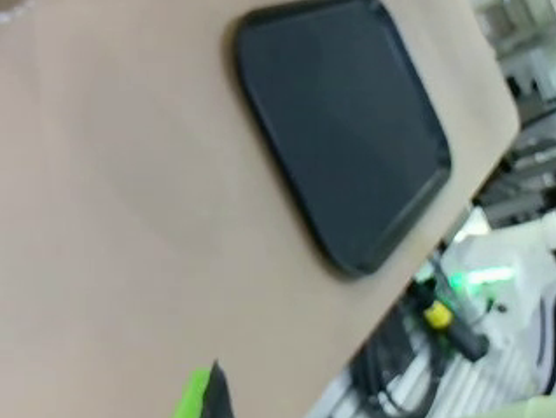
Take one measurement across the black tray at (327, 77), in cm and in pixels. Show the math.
Actual size ~ 26.4 cm
Edge pixels: (294, 4), (401, 236)
Apparent size = sqrt((401 - 294)**2 + (236 - 4)**2) = 255 px
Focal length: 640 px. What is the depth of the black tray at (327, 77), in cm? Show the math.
Depth = focal length * actual size / apparent size = 640 * 26.4 / 255 = 66.3 cm
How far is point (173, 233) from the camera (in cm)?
42.2
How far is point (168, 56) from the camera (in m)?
0.471
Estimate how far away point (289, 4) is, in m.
0.615
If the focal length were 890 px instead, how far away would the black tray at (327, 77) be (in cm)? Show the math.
Depth = focal length * actual size / apparent size = 890 * 26.4 / 255 = 92.1 cm
